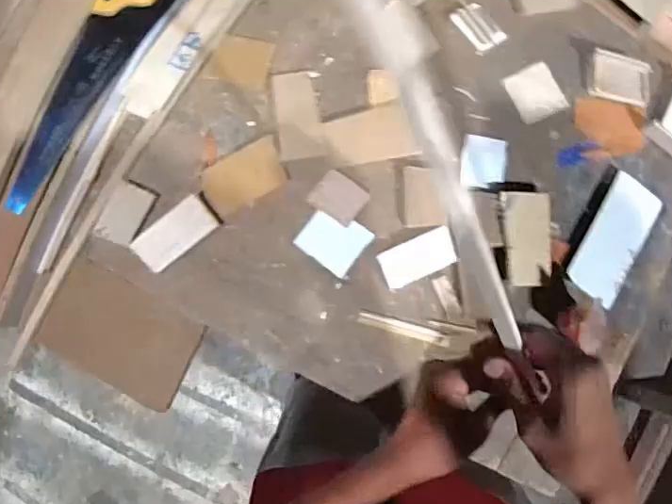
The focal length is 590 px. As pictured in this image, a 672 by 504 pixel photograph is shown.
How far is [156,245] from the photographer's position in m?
0.66

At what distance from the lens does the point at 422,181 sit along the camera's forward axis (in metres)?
0.68

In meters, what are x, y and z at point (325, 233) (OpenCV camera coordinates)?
(-0.012, -0.021, 0.672)

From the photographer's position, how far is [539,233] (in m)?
0.66

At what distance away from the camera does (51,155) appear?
2.076 ft

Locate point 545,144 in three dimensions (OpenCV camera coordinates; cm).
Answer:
(26.1, -13.8, 69.2)

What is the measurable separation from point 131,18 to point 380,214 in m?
0.39

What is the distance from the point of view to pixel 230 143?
2.251ft

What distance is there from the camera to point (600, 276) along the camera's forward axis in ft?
2.15

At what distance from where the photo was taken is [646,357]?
1329mm

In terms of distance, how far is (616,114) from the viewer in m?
0.69

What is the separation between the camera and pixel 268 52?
687 mm

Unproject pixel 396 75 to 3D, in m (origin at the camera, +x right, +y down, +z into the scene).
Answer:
(0.074, -0.219, 0.697)

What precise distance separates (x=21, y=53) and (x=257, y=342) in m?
0.47
